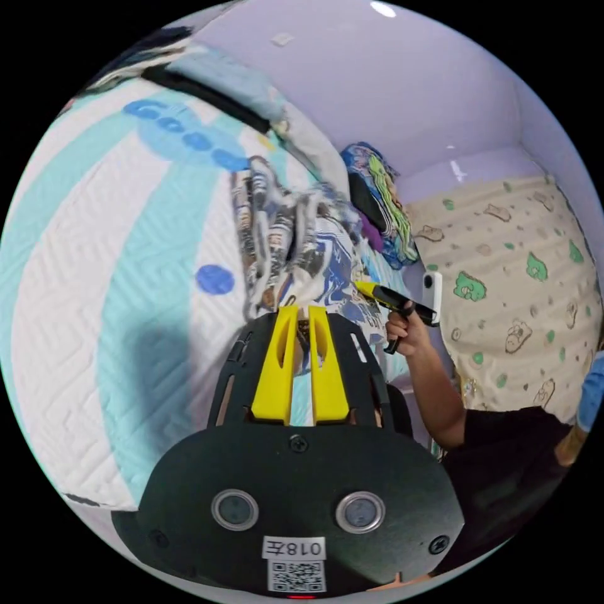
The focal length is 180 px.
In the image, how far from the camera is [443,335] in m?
1.053

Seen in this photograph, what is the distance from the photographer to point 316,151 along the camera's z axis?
1.317 feet

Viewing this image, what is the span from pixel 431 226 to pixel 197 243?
65.32 inches

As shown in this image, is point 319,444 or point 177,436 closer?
point 319,444

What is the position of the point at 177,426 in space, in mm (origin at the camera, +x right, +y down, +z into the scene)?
(-96, 90, 97)

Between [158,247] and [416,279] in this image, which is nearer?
[158,247]

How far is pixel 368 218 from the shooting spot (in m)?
0.691

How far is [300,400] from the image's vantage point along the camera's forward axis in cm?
21.2

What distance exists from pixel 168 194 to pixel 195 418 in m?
0.218

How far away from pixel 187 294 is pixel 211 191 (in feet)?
0.471

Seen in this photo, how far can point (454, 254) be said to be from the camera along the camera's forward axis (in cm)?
100.7

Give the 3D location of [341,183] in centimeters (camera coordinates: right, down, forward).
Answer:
(13.4, -43.4, 52.2)

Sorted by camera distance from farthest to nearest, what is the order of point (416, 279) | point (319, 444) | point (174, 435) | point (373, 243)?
1. point (416, 279)
2. point (373, 243)
3. point (174, 435)
4. point (319, 444)

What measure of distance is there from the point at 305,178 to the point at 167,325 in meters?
0.495

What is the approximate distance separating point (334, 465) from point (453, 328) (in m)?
1.450

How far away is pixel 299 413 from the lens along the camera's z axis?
205 mm

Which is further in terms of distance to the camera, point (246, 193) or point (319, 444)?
point (246, 193)

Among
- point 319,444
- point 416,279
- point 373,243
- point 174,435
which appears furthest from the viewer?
point 416,279

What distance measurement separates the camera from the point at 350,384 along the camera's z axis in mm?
73

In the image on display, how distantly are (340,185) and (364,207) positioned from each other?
0.203 meters

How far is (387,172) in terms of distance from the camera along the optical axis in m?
1.182

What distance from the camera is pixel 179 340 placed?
120mm

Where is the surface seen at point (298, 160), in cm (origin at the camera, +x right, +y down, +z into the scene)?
(-1.4, -43.9, 41.9)
